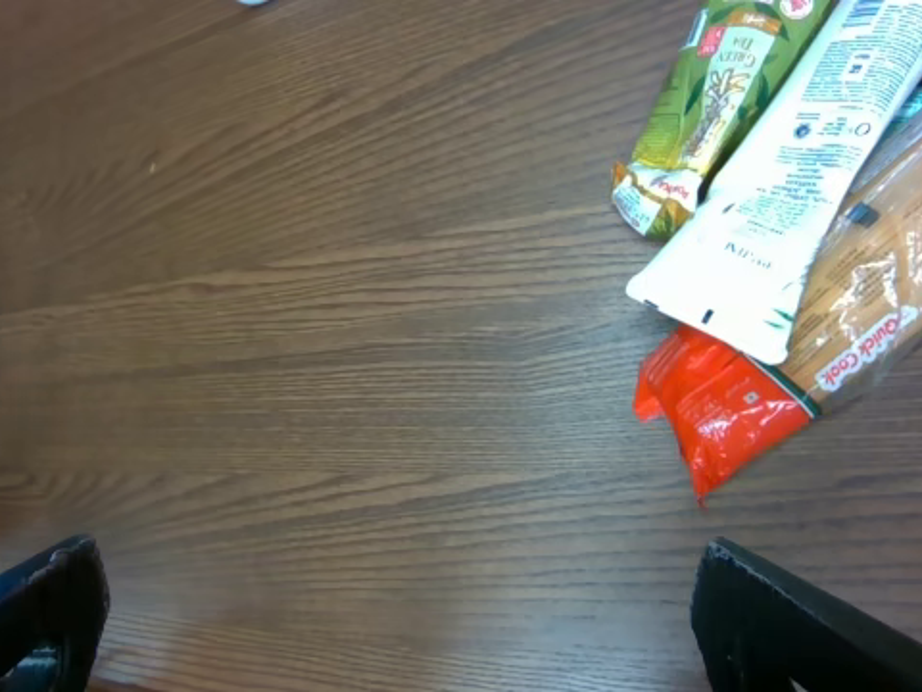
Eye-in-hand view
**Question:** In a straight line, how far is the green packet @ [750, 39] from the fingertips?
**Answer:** Around 0.328 m.

